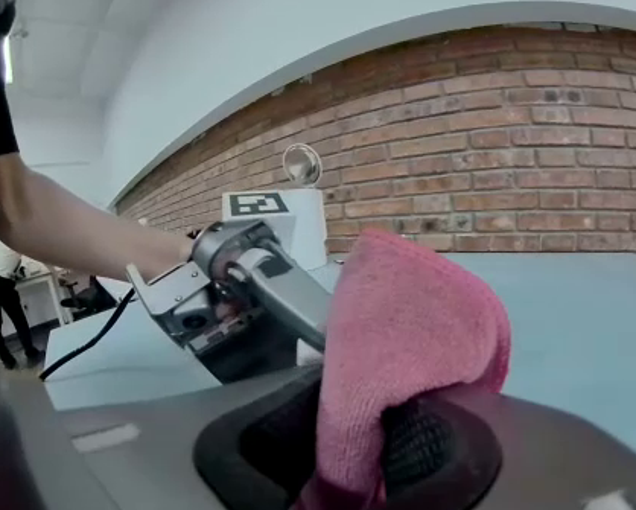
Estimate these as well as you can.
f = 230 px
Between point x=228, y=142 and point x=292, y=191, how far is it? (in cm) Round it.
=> Just about 73cm.
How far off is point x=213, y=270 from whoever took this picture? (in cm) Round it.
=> Around 17cm.
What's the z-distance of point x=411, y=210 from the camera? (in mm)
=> 641mm from the camera.
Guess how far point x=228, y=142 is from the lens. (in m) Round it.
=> Somewhere near 1.06m.
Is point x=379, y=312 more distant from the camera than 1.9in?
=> Yes
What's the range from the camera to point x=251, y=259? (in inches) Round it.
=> It's 7in away.
